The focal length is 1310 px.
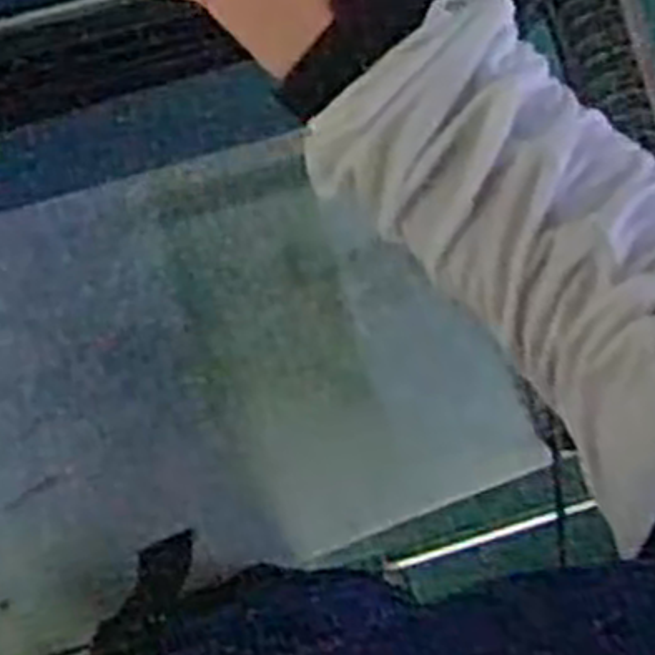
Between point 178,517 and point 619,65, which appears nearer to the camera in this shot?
point 619,65

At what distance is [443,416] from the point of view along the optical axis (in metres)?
0.995

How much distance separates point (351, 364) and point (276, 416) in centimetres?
7.0

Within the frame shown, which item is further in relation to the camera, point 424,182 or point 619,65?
point 619,65

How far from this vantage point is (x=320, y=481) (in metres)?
1.010

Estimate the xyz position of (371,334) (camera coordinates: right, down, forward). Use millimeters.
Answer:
(33, 5, 1008)

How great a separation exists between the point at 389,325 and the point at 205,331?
143 millimetres

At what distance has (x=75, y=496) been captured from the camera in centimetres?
99.8

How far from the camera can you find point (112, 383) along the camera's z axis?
101.0 cm

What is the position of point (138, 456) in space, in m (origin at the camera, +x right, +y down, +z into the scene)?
(-0.145, 0.099, 1.008)

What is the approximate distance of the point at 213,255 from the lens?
1.014m

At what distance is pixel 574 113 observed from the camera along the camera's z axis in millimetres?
480

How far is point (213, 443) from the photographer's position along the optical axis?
1014 millimetres

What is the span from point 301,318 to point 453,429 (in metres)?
0.141

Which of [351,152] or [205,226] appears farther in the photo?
[205,226]

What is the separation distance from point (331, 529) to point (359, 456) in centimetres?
5.9

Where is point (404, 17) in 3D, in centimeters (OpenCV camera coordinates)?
(3.0, -12.1, 51.0)

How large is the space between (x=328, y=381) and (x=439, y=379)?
0.278ft

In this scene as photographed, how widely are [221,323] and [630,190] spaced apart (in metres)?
0.579

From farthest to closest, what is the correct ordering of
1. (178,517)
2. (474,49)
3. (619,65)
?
(178,517), (619,65), (474,49)

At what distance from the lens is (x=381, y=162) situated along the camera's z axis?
482mm

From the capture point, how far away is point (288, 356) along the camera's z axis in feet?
3.327

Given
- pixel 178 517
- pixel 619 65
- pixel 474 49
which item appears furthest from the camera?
pixel 178 517
